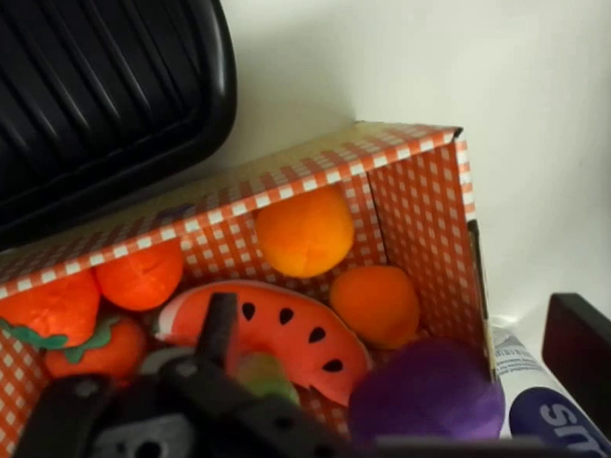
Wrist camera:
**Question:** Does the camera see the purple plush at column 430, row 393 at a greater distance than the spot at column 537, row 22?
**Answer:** no

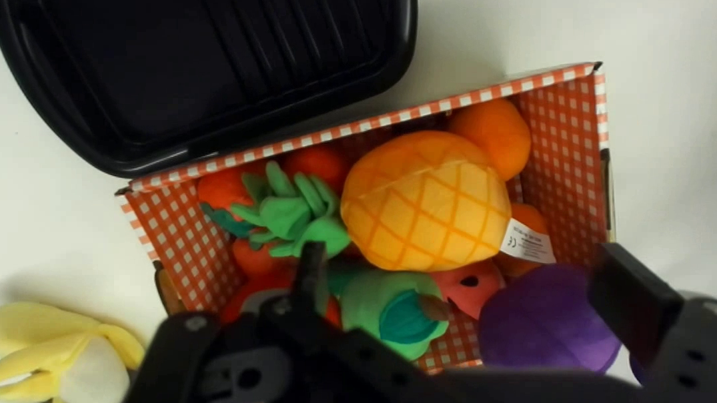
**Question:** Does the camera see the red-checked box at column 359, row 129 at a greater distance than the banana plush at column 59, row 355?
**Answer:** no

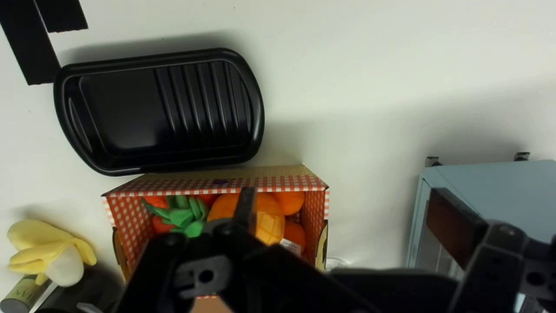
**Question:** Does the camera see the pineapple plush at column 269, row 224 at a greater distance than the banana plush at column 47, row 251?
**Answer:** no

